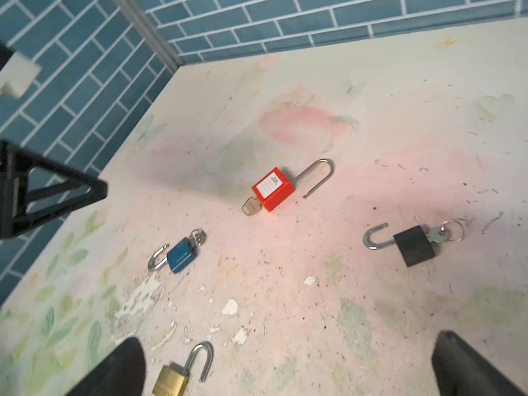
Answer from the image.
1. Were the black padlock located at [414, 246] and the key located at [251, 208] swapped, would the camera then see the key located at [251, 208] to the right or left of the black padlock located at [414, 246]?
Right
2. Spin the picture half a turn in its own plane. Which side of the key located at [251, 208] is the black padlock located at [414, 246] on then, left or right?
Left
